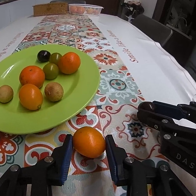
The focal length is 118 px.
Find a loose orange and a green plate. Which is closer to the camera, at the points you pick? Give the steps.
Loose orange: pixel (89, 142), depth: about 10.6 cm
Green plate: pixel (14, 119), depth: about 12.7 cm
Comparison: 10.6 < 12.7
Answer: loose orange
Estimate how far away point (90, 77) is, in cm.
18.3
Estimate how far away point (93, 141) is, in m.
0.11
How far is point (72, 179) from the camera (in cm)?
11.0
